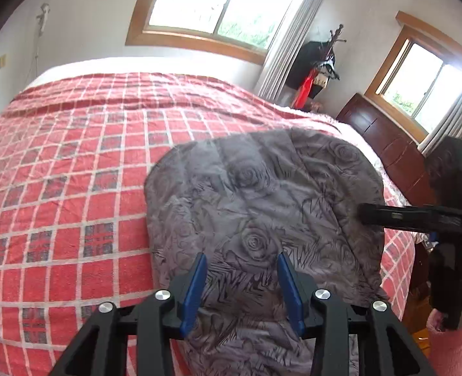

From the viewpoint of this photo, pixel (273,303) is 13.1 cm away.
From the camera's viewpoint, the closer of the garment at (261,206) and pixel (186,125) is the garment at (261,206).
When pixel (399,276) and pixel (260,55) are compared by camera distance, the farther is pixel (260,55).
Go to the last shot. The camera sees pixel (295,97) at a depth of 215.9 cm.
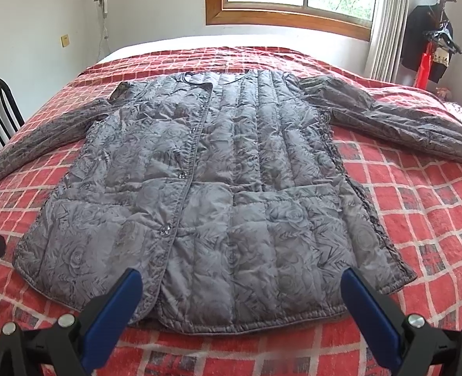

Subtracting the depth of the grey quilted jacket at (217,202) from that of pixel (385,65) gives 136.0 cm.
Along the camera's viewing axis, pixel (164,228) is 23.0 cm out.
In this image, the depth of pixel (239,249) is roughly 21.1 cm.
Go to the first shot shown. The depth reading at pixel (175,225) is 17.0 cm.
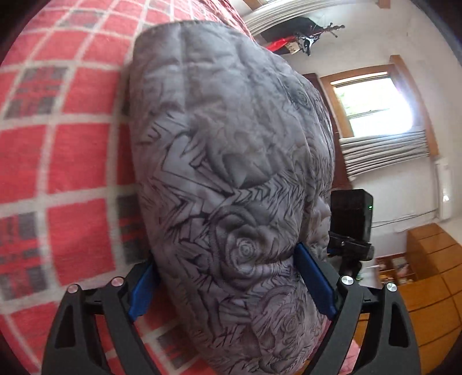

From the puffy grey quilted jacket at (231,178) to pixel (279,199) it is 3.0 cm.
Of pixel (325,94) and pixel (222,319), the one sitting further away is pixel (325,94).
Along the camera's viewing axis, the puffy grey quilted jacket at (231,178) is 8.2 cm out.
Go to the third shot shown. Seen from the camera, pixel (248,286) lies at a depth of 8.4 cm.
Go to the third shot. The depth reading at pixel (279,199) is 9.3 cm.
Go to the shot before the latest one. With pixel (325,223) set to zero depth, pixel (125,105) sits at 23.5 cm.
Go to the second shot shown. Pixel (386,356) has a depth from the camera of 5.4 cm.
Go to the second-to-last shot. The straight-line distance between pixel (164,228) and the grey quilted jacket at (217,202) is 6.3 cm.
